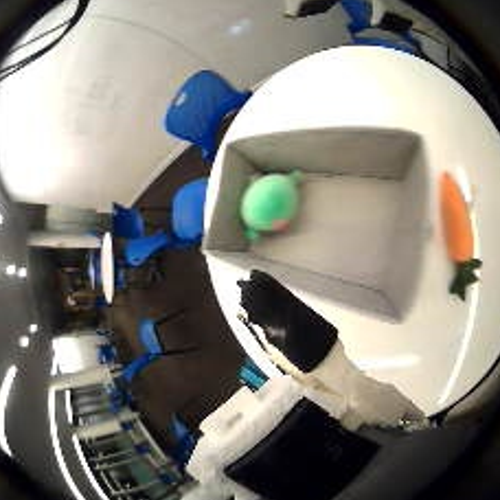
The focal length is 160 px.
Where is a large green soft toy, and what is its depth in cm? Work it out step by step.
Pixel: (270, 200)
Endpoints: (270, 174), (270, 231)
Apparent span = 231 - 174 = 57 px
Real span: about 11.3 cm
Depth = focal length * real span / apparent span = 160 * 11.3 / 57 = 31.7 cm
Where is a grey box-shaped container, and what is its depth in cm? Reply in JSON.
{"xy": [349, 248], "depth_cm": 28.4}
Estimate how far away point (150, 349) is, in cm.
171.3
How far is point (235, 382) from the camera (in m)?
1.517
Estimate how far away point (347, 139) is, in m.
0.178
